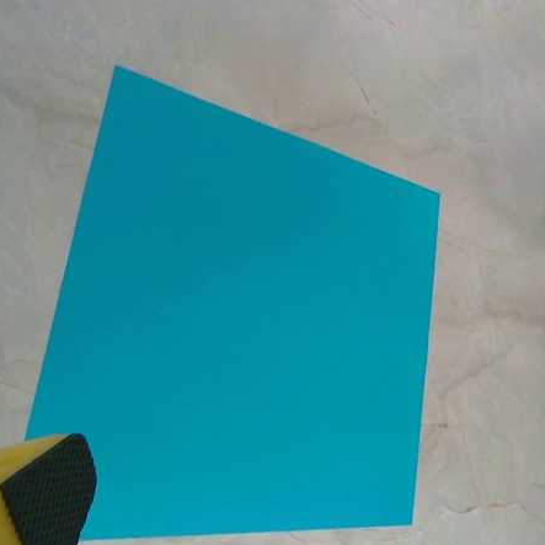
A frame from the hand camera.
### how much do we shift the wrist sideways to center the fingers on the sheet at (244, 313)
(Unit: millimeters)
Left: 38 mm

### how much further forward from the fingertips to the sheet
(Unit: millimeters)
132 mm

